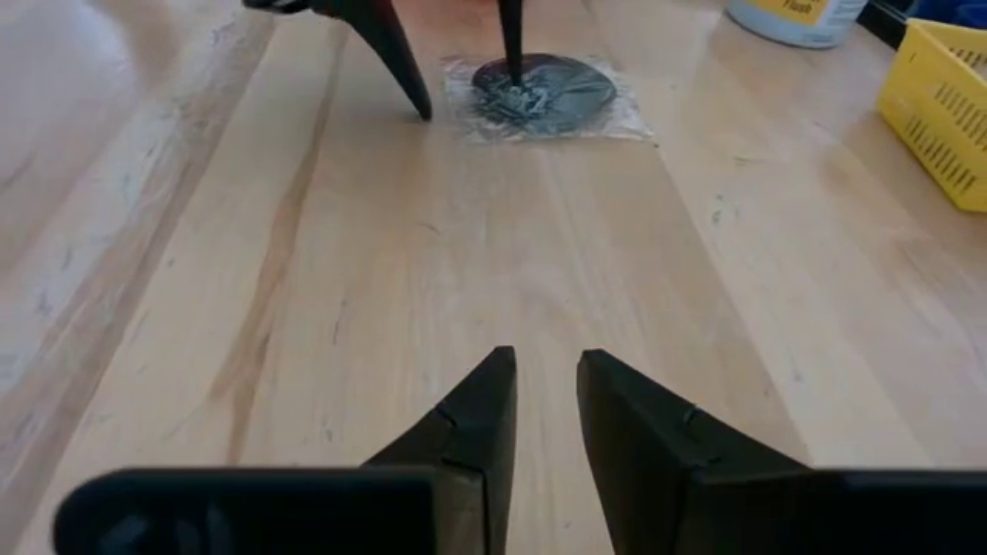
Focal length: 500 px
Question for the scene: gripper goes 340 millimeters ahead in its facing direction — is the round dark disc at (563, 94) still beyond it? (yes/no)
No.
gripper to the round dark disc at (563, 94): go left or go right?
Right.
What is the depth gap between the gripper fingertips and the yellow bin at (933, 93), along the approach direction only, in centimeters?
24 centimeters.
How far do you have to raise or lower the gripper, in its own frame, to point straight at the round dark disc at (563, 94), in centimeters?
Up by 5 centimeters.
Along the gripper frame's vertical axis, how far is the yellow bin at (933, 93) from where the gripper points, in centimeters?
Up by 6 centimeters.
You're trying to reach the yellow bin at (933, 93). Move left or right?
Right.
